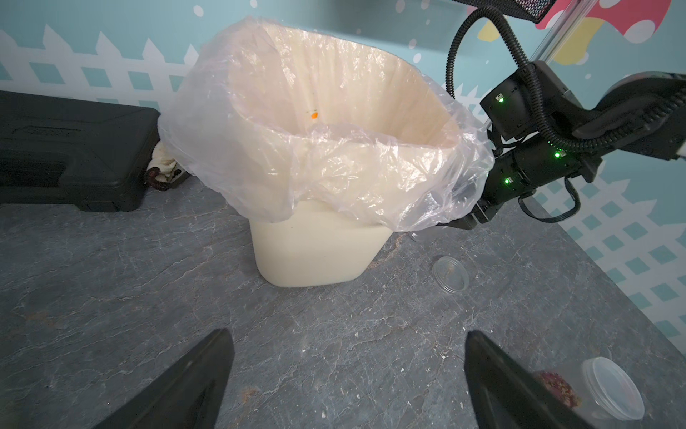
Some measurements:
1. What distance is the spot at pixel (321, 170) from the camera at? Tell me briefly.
The spot at pixel (321, 170) sits 16.1 cm from the camera.
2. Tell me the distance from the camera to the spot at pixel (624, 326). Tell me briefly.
The spot at pixel (624, 326) sits 48.3 cm from the camera.
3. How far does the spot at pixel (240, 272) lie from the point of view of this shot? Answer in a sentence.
The distance from the camera to the spot at pixel (240, 272) comes out to 36.0 cm.
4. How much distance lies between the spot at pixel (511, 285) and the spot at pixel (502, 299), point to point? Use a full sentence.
The direct distance between the spot at pixel (511, 285) and the spot at pixel (502, 299) works out to 4.6 cm.
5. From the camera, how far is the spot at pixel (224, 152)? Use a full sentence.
The spot at pixel (224, 152) lies at roughly 17.5 cm from the camera.
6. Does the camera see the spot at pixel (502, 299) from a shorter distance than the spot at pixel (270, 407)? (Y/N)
N
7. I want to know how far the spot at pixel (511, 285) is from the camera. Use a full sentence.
The spot at pixel (511, 285) has a depth from the camera of 47.3 cm.
